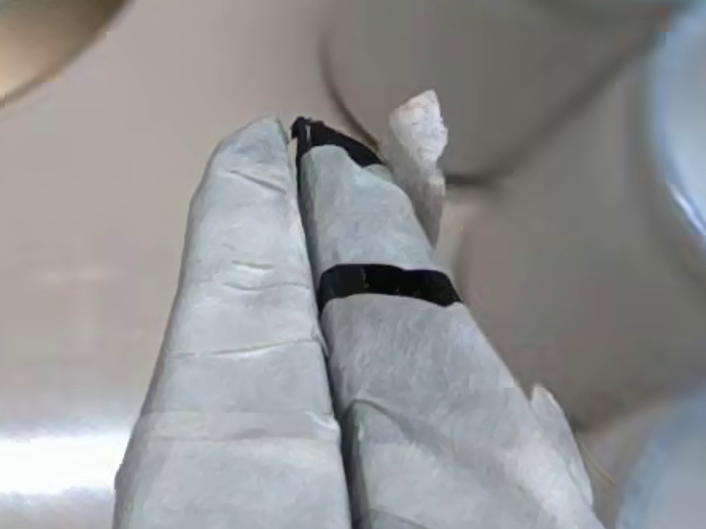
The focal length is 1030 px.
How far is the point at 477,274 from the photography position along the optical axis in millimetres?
378

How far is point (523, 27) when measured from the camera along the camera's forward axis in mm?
305

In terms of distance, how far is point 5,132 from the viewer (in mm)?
355

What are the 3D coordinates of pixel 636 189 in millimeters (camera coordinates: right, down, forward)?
(72, -20, 275)

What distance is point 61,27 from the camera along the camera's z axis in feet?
1.222

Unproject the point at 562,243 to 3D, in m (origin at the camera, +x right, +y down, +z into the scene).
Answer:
(0.061, -0.007, 0.315)

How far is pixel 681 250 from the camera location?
0.267m

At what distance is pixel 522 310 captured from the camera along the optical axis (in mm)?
348

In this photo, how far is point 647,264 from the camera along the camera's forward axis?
0.918ft

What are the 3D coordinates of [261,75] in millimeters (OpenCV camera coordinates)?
(-36, -73, 392)

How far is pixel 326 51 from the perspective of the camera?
0.397m

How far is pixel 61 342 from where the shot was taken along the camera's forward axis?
0.337 meters
